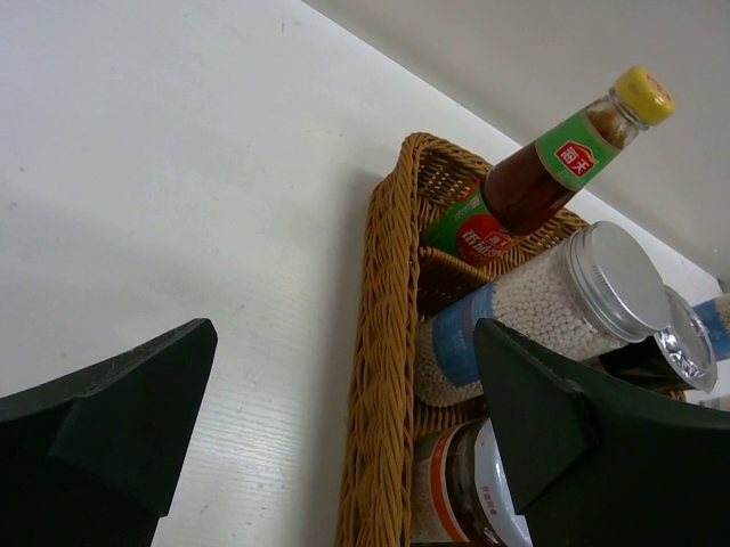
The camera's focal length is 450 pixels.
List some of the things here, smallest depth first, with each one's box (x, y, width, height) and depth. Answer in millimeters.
- jar with silver lid: [414, 221, 256, 185]; 191 mm
- glass jar: [411, 419, 121, 128]; 191 mm
- jar with silver lid: [599, 287, 118, 106]; 235 mm
- brown wicker basket: [336, 133, 250, 414]; 263 mm
- glass sauce bottle: [421, 67, 254, 199]; 278 mm

